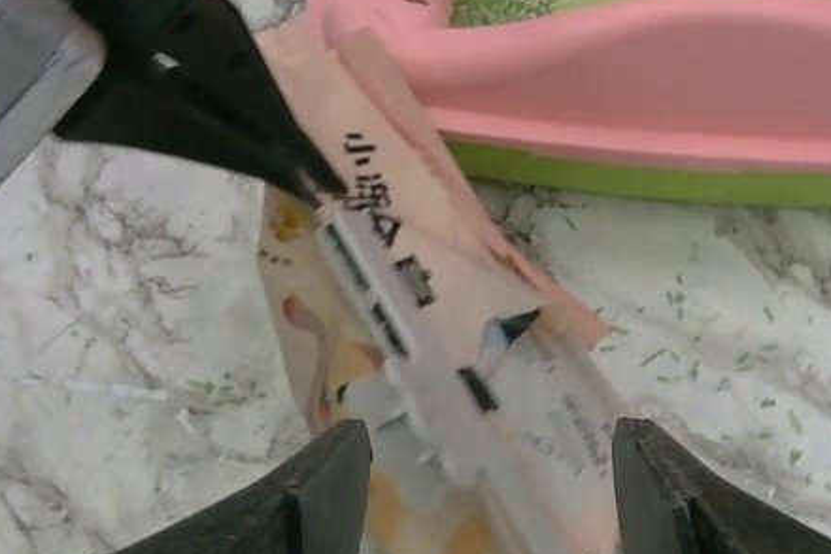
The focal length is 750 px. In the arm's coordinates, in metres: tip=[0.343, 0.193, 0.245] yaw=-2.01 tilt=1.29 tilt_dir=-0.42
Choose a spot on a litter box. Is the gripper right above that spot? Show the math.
Litter box: at (809, 44)
Going straight down, the gripper lands at: (518, 526)
Gap right in the picture ≈ 0.120 m
Gap up in the picture ≈ 0.182 m
Picture right, in the arm's axes = (cos(yaw), sin(yaw)) = (cos(-2.01), sin(-2.01)) = (-0.425, -0.905)
Picture up, in the arm's axes = (-sin(yaw), cos(yaw)) = (0.905, -0.425)
Move = gap right × picture right + gap up × picture up = 0.120 × (-0.425, -0.905) + 0.182 × (0.905, -0.425) = (0.114, -0.186) m
Goal = tip + move = (0.343, 0.193) + (0.114, -0.186) = (0.457, 0.007) m
Distance to move = √(0.114² + (-0.186)²) = 0.218 m
Lined up (within 0.02 m)? 0.218 ≥ 0.02, so no
